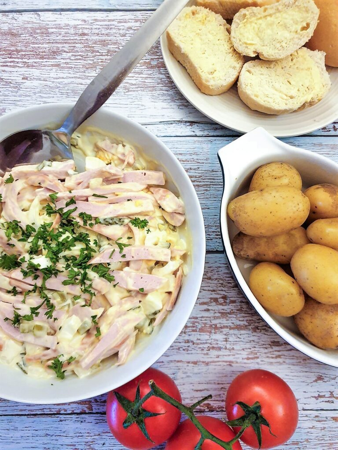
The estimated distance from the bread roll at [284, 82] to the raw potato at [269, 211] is 148 mm.
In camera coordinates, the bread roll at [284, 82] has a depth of 524 mm.
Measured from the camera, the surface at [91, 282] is 446 mm away.
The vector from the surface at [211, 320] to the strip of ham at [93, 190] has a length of 165 mm.
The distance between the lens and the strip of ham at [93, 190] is 460 mm.
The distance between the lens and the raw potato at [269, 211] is 449 mm.
